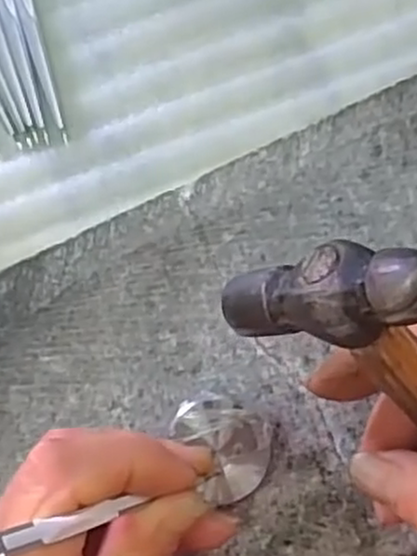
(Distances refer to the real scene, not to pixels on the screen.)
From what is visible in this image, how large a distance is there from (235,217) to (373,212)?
4.9cm

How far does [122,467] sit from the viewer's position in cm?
18.4

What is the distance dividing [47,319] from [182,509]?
87 mm

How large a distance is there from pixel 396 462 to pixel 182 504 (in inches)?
2.41

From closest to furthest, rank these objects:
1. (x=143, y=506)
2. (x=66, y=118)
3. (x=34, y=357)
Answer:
(x=143, y=506)
(x=34, y=357)
(x=66, y=118)

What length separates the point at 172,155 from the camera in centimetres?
31.3

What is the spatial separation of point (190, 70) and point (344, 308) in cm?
17.5

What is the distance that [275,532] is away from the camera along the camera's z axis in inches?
9.96

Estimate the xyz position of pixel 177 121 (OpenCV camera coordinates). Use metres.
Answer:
(-0.013, -0.065, 0.313)

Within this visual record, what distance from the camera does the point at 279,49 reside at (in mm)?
316

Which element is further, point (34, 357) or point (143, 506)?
point (34, 357)

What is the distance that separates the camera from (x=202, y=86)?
0.313m

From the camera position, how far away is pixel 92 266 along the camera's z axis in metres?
0.255

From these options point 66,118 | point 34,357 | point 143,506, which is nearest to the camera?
point 143,506

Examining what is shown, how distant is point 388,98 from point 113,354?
131 mm

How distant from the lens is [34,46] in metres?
0.313

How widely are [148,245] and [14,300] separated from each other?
49 millimetres

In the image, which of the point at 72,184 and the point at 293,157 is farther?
the point at 72,184

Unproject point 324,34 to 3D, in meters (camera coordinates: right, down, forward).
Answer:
(0.050, -0.104, 0.317)

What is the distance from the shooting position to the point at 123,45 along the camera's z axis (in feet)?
1.026

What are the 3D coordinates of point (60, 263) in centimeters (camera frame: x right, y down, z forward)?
(-5.0, -0.5, 25.5)

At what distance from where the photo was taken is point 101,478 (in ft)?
0.591

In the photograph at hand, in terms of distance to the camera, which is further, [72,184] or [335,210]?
[72,184]
